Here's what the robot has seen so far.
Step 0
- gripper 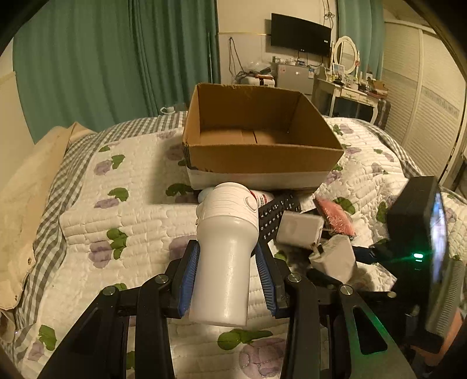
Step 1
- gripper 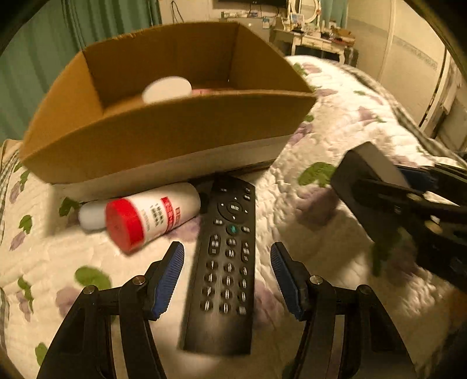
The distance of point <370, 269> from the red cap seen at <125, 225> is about 190 mm.
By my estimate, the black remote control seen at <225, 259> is 112 mm from the camera.
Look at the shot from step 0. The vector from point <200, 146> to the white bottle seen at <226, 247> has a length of 123 mm.
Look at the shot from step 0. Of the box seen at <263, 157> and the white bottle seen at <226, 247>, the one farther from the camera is the box.
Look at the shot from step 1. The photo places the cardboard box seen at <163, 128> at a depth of 85 mm.
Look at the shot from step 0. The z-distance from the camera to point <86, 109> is 817 mm.
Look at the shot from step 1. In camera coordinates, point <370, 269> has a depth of 109 mm.
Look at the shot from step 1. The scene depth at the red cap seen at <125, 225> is 94 mm.
